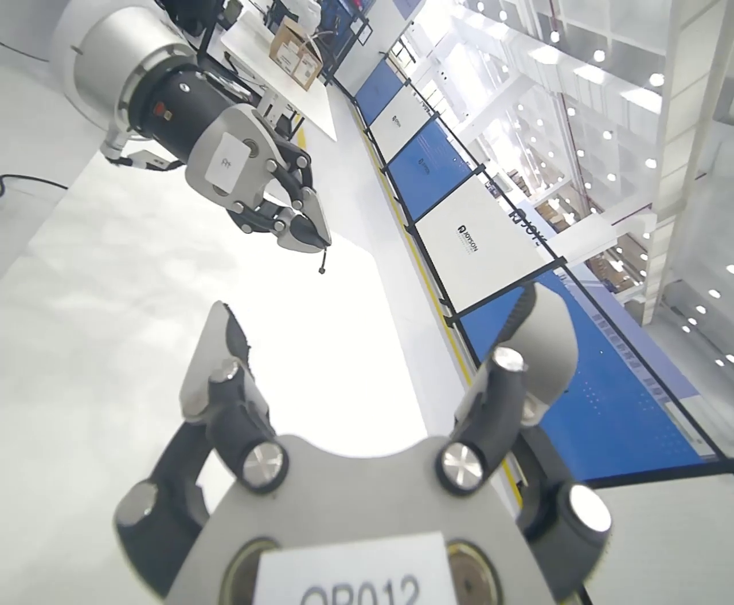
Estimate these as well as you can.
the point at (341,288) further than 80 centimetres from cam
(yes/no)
no

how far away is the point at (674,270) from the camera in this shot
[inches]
163.1 inches

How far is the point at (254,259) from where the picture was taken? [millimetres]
405 millimetres

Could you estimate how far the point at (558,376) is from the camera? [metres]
0.077 metres

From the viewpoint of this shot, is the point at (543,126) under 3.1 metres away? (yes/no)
no

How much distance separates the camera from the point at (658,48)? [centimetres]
250.7 centimetres

